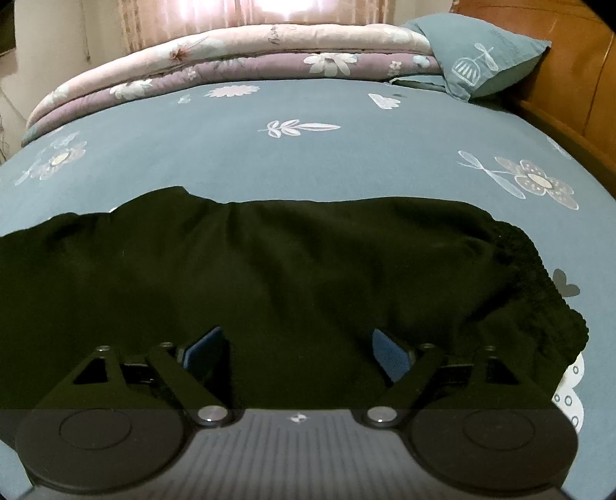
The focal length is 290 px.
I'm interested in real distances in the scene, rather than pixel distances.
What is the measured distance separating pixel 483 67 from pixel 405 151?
0.61 meters

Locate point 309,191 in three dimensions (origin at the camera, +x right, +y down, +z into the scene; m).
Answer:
(0.010, -0.074, 0.283)

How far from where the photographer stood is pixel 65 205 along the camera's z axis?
30.3 cm

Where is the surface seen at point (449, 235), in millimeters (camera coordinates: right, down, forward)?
(108, -21, 188)

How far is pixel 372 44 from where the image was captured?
0.71 meters

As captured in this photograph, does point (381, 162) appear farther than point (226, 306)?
Yes

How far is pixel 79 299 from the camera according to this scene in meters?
0.18

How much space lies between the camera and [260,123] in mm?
442

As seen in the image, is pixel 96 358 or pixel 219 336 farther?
pixel 219 336

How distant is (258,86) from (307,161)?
542 millimetres

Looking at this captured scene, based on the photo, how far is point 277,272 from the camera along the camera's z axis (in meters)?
0.19

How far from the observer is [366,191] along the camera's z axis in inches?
11.15

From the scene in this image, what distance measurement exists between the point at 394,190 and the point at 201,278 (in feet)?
0.69

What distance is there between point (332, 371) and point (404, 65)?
0.97 meters

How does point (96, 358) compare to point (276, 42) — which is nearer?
point (96, 358)

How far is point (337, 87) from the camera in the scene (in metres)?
0.65

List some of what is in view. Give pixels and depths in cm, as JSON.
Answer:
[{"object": "teal floral bedsheet", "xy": [308, 162], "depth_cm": 33.1}]

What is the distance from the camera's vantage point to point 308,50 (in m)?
0.74
